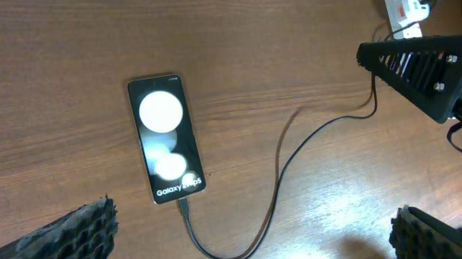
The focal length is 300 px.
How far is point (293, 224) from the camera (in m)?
0.467
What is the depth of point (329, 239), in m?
0.490
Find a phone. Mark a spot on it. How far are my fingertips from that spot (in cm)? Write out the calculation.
Where the fingertips would meet: at (257, 220), depth ≈ 9.5 cm
Phone: at (156, 92), depth ≈ 40.3 cm
Forward = object depth - fingertip depth = 40.3 - 9.5 = 30.8 cm
Right of the fingertips ≈ -14.0 cm
Down from the fingertips ≈ -6.3 cm
Straight-line distance = sqrt(forward^2 + right^2 + down^2) = sqrt(30.8^2 + (-14.0)^2 + (-6.3)^2) = 34.4 cm
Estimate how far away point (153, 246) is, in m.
0.380
